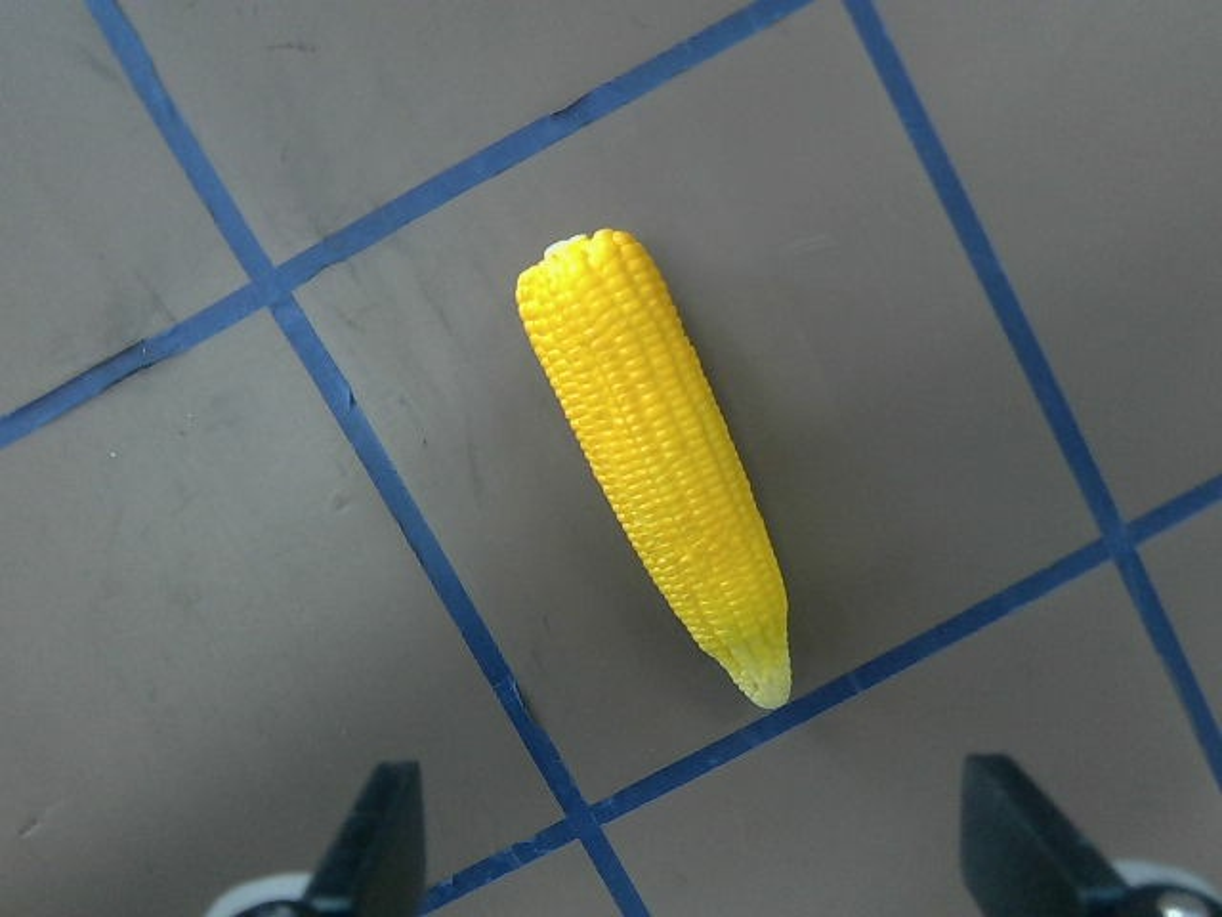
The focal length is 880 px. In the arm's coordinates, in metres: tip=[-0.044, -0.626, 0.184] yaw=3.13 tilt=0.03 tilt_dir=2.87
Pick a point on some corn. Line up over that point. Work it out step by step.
Corn: pixel (659, 469)
Going straight down, the gripper lands at: (632, 555)
Gap right in the image ≈ 0.008 m
Gap up in the image ≈ 0.039 m
Image right, in the arm's axes = (cos(yaw), sin(yaw)) = (cos(3.13), sin(3.13)) = (-1.000, 0.012)
Image up, in the arm's axes = (-sin(yaw), cos(yaw)) = (-0.012, -1.000)
Move = gap right × image right + gap up × image up = 0.008 × (-1.000, 0.012) + 0.039 × (-0.012, -1.000) = (-0.008, -0.039) m
Goal = tip + move = (-0.044, -0.626) + (-0.008, -0.039) = (-0.052, -0.665) m
Length of the move = √((-0.008)² + (-0.039)²) = 0.040 m
Lined up before the move (within 0.02 m)? 0.040 ≥ 0.02, so no
